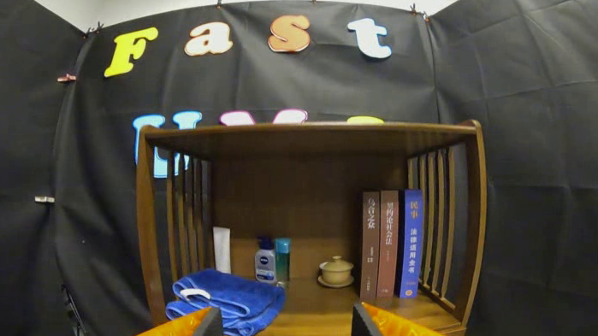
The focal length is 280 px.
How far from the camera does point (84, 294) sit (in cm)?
92.9

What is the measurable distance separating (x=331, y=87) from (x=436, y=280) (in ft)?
3.226

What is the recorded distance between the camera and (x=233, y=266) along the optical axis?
2.339ft

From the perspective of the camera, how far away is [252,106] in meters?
1.169

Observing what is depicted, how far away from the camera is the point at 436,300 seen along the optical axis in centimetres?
46.9

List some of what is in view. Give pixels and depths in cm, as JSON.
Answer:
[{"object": "white tube", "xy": [222, 249], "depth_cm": 65.1}, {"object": "lidded cup", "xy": [335, 270], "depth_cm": 61.4}, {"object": "folded blue towel", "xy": [227, 300], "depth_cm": 41.8}, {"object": "countertop", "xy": [326, 314], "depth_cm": 47.0}, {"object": "wooden cabinet", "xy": [306, 216], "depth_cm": 72.6}]

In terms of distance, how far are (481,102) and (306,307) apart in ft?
3.633

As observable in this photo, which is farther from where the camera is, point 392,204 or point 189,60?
point 189,60

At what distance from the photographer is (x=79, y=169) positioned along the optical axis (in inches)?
40.87

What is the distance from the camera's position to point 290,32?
1.257 m

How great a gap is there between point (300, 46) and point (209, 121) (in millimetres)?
592

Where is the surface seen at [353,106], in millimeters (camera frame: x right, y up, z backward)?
(234, 309, -1178)

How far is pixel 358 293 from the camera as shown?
1.864 feet

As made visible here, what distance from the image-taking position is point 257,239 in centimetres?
72.2

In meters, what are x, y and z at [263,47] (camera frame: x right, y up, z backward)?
(-0.162, 0.672, -1.233)

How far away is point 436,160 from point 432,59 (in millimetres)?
1000

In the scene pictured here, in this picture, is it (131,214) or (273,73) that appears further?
(273,73)

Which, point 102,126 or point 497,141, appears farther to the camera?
point 102,126
